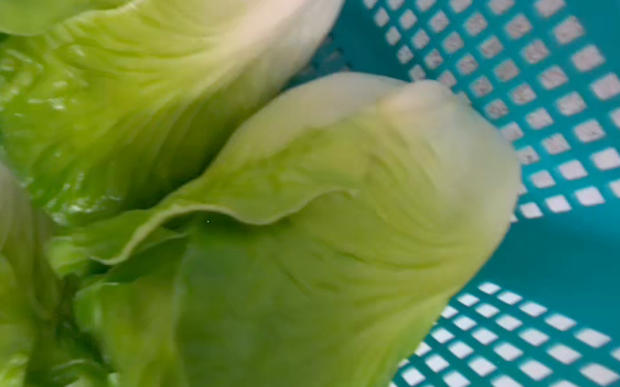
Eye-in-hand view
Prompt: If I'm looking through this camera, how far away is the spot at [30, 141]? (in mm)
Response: 142 millimeters.

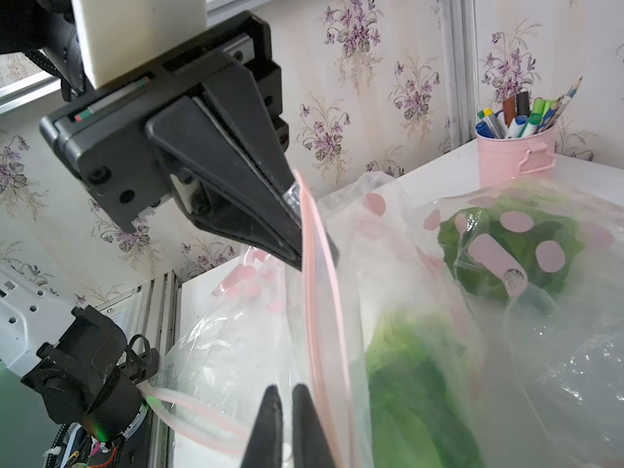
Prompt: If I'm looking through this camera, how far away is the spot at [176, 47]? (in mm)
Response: 124 millimeters.

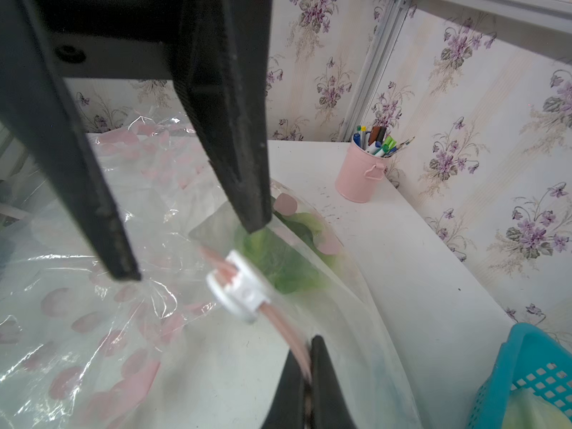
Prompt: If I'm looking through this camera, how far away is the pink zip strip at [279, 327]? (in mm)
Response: 80 millimeters.

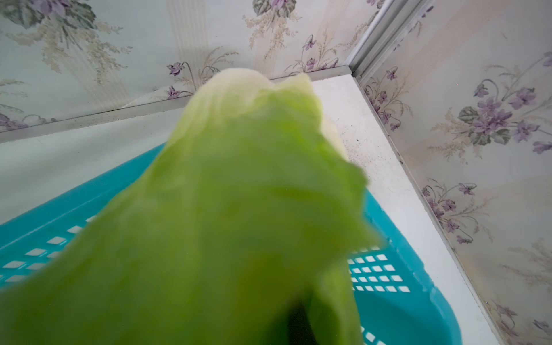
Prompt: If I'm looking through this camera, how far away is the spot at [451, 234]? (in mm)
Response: 373 millimeters.

